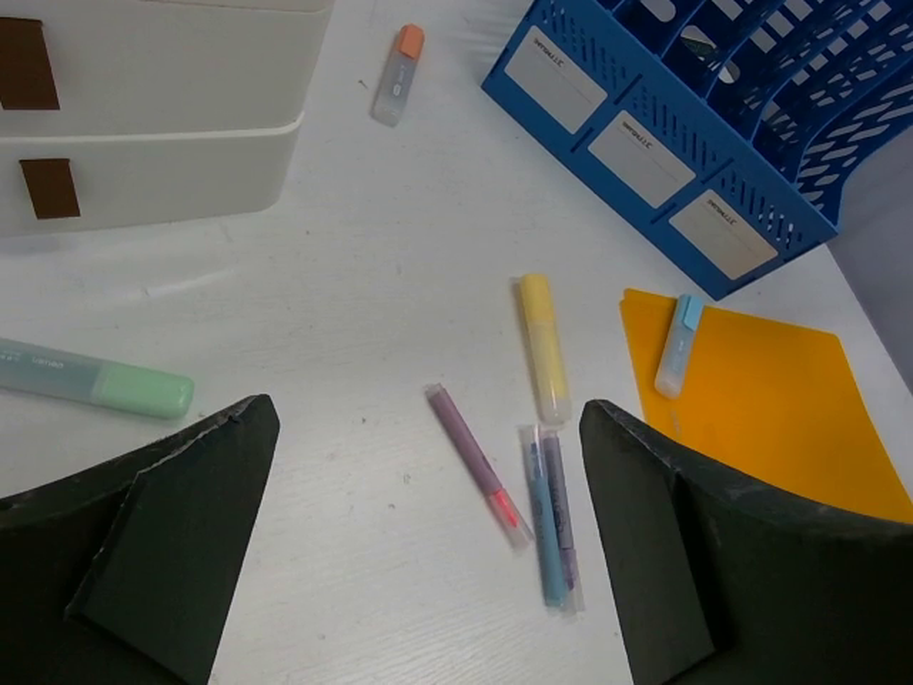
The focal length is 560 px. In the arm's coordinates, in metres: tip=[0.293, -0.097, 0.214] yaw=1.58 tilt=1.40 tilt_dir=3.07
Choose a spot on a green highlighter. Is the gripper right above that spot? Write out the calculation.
Green highlighter: at (36, 370)
Going straight down, the gripper lands at: (283, 534)
Gap right in the picture ≈ -0.137 m
Gap up in the picture ≈ 0.069 m
Picture right, in the arm's axes = (cos(yaw), sin(yaw)) = (cos(1.58), sin(1.58)) = (-0.009, 1.000)
Picture up, in the arm's axes = (-sin(yaw), cos(yaw)) = (-1.000, -0.009)
Move = gap right * picture right + gap up * picture up = -0.137 * (-0.009, 1.000) + 0.069 * (-1.000, -0.009) = (-0.068, -0.138) m
New position = tip + move = (0.293, -0.097) + (-0.068, -0.138) = (0.225, -0.235) m
Distance to move = sqrt((-0.068)^2 + (-0.138)^2) = 0.154 m
Lined up (within 0.02 m)? 0.154 >= 0.02, so no
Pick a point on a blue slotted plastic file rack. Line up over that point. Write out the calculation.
Blue slotted plastic file rack: at (721, 120)
Going straight down, the gripper lands at: (283, 534)
Gap right in the picture ≈ 0.272 m
Gap up in the picture ≈ 0.316 m
Picture right, in the arm's axes = (cos(yaw), sin(yaw)) = (cos(1.58), sin(1.58)) = (-0.009, 1.000)
Picture up, in the arm's axes = (-sin(yaw), cos(yaw)) = (-1.000, -0.009)
Move = gap right * picture right + gap up * picture up = 0.272 * (-0.009, 1.000) + 0.316 * (-1.000, -0.009) = (-0.318, 0.269) m
New position = tip + move = (0.293, -0.097) + (-0.318, 0.269) = (-0.025, 0.172) m
Distance to move = sqrt((-0.318)^2 + 0.269^2) = 0.417 m
Lined up to begin with (within 0.02 m)? 0.417 >= 0.02, so no
